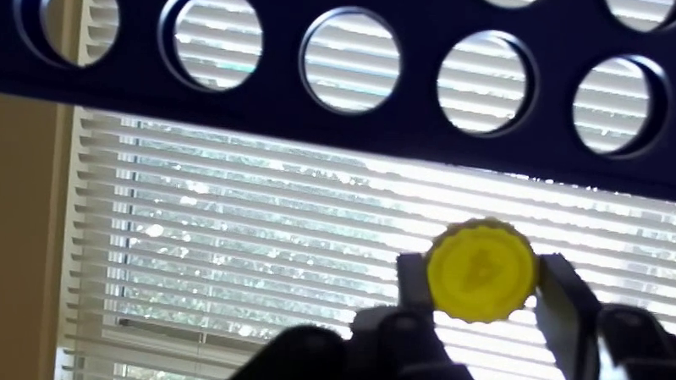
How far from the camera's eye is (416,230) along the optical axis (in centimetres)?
73.8

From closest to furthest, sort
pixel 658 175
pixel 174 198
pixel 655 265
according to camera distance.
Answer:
pixel 658 175
pixel 655 265
pixel 174 198

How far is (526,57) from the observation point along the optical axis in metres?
0.157

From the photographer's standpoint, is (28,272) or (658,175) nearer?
(658,175)

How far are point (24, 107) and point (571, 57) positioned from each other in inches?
29.57

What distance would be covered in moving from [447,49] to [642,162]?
0.059 metres

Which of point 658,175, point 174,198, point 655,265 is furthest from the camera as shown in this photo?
point 174,198

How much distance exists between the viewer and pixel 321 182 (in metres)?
0.743

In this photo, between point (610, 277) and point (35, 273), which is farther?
point (35, 273)

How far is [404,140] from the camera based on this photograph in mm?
159

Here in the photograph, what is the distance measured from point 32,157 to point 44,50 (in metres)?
0.678

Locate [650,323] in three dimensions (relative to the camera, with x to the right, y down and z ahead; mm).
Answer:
(62, 27, 119)

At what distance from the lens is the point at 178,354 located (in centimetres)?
81.5

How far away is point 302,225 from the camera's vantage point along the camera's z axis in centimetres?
75.7

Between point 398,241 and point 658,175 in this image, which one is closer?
point 658,175

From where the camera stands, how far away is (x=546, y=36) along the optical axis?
0.500ft

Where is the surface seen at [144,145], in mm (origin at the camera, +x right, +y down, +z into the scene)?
(-232, -54, 767)

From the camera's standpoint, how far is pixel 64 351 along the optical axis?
0.833 metres

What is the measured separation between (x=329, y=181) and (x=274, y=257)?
119 millimetres

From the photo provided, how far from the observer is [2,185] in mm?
786

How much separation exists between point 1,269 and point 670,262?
81.6 cm

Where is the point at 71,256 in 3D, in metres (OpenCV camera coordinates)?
(-0.334, 0.085, 0.803)

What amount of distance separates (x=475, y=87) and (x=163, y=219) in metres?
0.409
